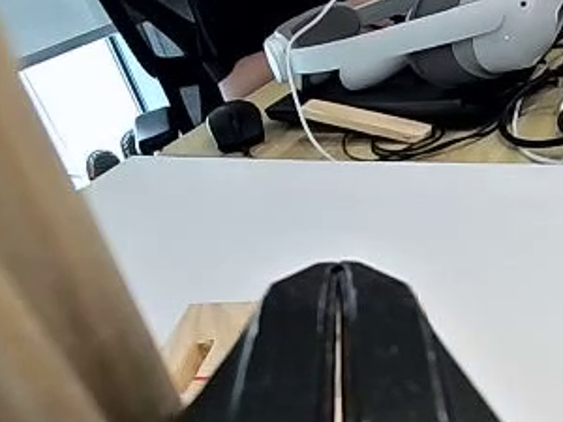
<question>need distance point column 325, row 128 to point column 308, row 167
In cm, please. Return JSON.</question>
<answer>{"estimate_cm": 10.1}</answer>
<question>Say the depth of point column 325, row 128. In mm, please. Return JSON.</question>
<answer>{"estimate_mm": 608}</answer>
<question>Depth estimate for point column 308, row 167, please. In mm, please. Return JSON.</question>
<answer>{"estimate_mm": 521}</answer>
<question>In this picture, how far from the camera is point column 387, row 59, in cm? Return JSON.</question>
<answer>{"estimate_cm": 54.4}</answer>
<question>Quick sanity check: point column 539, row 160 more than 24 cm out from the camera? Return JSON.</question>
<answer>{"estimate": true}</answer>
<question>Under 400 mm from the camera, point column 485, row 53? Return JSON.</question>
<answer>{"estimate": false}</answer>
